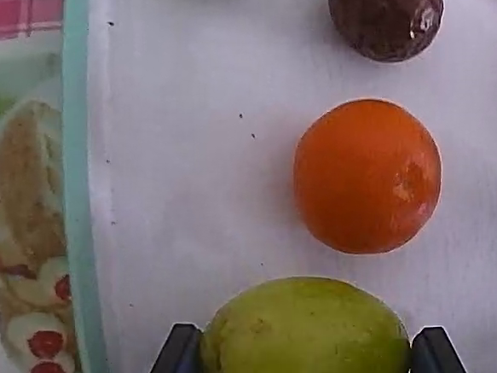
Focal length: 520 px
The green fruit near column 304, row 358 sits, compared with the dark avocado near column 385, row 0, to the left in the photo.
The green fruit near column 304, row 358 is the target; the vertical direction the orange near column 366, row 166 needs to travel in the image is down.
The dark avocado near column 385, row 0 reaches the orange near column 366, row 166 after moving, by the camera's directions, 0in left, 2in down and 1in back.
